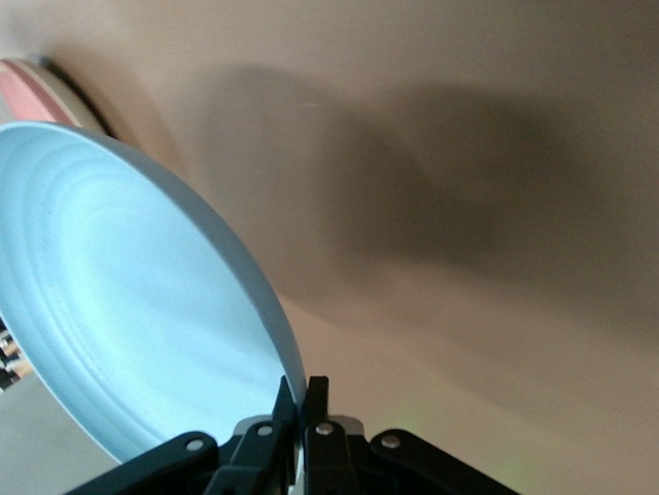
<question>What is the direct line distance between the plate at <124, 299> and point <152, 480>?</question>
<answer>11.4 cm</answer>
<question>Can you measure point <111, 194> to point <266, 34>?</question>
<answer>11.6 cm</answer>
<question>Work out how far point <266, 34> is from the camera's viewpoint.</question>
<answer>20.4 cm</answer>
